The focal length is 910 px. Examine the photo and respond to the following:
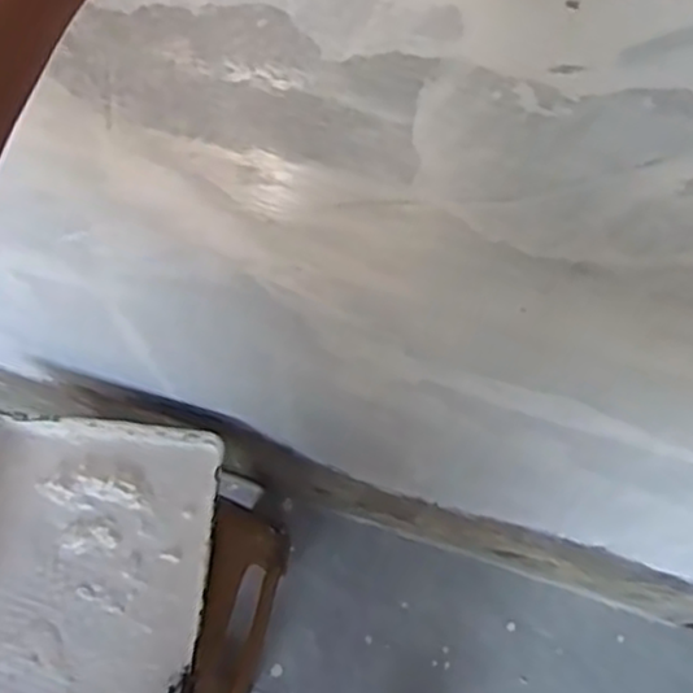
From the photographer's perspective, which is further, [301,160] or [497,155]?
[301,160]

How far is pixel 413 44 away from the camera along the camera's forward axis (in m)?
0.34

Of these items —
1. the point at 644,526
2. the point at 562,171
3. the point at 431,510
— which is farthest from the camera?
the point at 431,510

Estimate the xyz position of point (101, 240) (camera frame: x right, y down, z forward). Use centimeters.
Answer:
(-16.6, -7.1, 61.5)

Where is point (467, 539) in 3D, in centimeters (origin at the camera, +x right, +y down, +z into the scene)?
(17.7, 28.2, 132.3)

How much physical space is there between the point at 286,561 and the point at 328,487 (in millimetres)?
285

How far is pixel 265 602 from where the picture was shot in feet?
4.33

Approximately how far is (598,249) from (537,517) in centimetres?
70.0

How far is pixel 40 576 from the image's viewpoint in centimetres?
100.4

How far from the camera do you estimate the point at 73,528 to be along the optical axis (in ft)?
3.35

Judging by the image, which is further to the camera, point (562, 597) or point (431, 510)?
point (562, 597)

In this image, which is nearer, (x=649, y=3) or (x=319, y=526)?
(x=649, y=3)

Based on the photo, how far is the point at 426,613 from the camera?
1.45 meters

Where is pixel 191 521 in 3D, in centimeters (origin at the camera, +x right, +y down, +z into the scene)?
(-17.7, 19.9, 102.6)

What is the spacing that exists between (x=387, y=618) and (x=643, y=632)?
40.5 centimetres

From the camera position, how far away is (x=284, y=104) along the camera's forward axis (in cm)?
39.9

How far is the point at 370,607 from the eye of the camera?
4.771 ft

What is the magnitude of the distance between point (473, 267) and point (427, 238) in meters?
0.03

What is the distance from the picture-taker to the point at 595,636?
146.5 cm

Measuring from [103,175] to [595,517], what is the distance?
0.70 m

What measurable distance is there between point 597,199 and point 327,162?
0.415ft

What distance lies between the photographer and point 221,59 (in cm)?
38.0

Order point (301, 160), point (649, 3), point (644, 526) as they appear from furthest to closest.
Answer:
point (644, 526) → point (301, 160) → point (649, 3)
